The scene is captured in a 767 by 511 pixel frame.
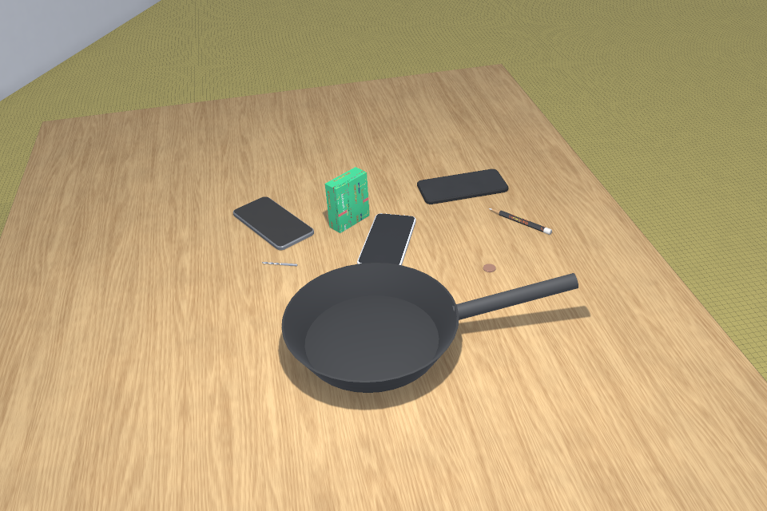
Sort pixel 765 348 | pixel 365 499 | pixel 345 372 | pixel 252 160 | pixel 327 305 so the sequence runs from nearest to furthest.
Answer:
pixel 365 499 < pixel 345 372 < pixel 327 305 < pixel 252 160 < pixel 765 348

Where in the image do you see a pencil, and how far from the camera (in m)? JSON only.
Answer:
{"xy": [522, 221], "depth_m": 1.240}

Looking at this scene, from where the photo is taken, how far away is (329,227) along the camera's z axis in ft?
4.142

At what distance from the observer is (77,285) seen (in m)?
1.169

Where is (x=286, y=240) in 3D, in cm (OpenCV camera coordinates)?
(-15.9, -2.4, 122.5)

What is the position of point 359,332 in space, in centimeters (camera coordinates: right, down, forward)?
(-3.3, 10.8, 104.8)

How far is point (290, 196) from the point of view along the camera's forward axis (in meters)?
1.347

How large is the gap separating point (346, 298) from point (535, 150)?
1.807ft

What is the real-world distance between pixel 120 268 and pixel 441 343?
544mm

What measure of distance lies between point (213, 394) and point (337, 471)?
20.9 cm

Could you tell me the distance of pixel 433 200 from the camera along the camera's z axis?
130.2 cm

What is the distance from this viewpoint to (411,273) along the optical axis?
109.2 centimetres

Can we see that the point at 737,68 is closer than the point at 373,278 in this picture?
No

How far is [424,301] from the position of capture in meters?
1.079

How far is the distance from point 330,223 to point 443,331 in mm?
326

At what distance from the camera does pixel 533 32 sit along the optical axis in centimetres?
384.1

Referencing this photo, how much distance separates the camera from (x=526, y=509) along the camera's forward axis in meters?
0.817

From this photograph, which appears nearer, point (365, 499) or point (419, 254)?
point (365, 499)
